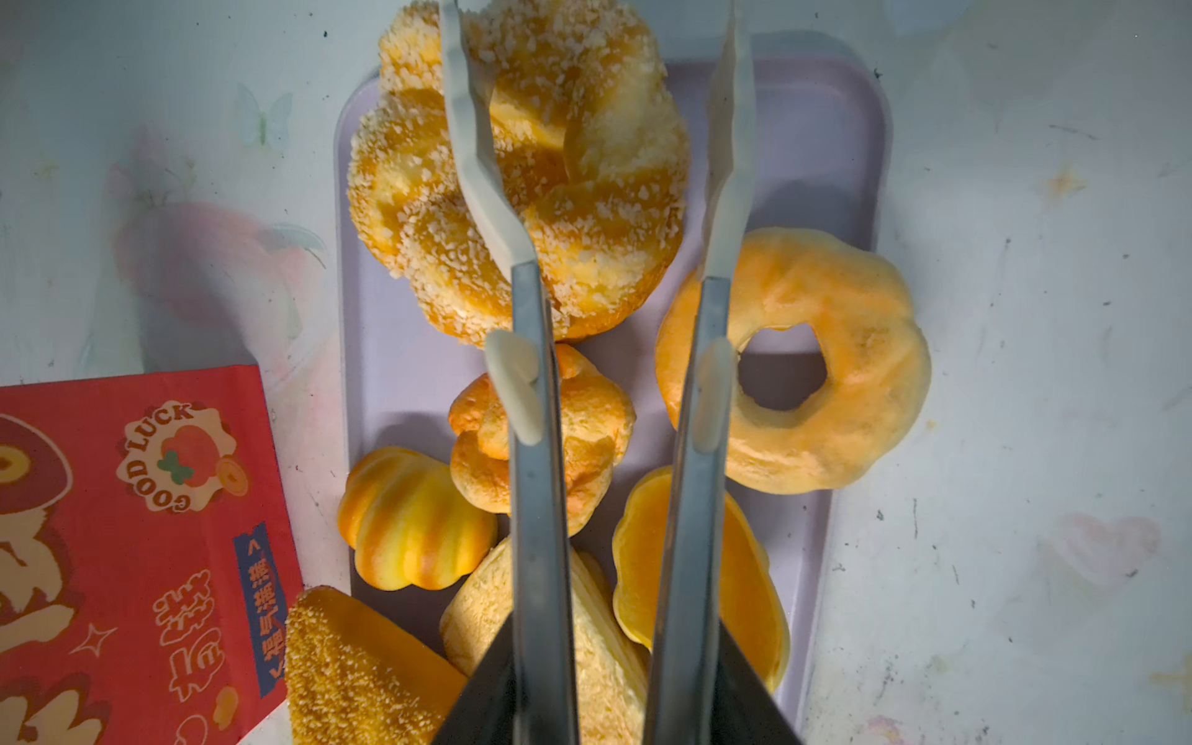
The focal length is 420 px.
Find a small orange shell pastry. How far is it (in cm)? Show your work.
Location: (419, 536)
Endpoints: (353, 468), (457, 579)
Size in pixels = √((457 − 353)² + (579 − 468)²) = 152 px
True size ≈ 8.3 cm
Depth = focal length × true size / size in pixels = 420 × 8.3 / 152 = 22.9 cm
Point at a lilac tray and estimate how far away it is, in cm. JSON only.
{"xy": [821, 104], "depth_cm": 18.3}
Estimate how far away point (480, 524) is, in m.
0.23
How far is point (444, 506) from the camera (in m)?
0.22
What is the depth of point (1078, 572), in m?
0.19
